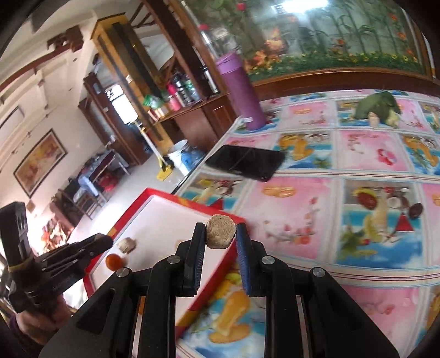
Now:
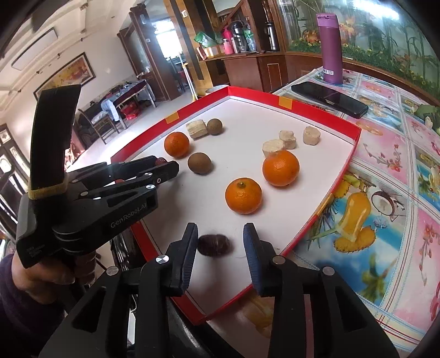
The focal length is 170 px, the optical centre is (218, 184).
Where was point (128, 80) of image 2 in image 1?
[98, 151]
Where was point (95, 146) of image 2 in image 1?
[82, 223]
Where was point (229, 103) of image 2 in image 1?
[152, 203]
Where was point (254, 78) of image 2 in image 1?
[206, 128]
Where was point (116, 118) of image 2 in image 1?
[95, 193]
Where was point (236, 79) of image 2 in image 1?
[190, 133]
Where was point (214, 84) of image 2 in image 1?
[174, 142]
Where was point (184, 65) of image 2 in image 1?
[142, 130]
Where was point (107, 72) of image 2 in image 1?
[78, 146]
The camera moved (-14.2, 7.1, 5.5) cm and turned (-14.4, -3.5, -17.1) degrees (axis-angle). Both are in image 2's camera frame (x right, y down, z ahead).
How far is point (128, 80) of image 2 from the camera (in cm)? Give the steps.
In image 1: (98, 151)
Lens distortion: too large to triangulate
Depth by eye ≈ 360.0 cm
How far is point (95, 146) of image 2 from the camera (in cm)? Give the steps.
In image 1: (82, 223)
Lens distortion: too large to triangulate
Depth by eye ≈ 299.3 cm
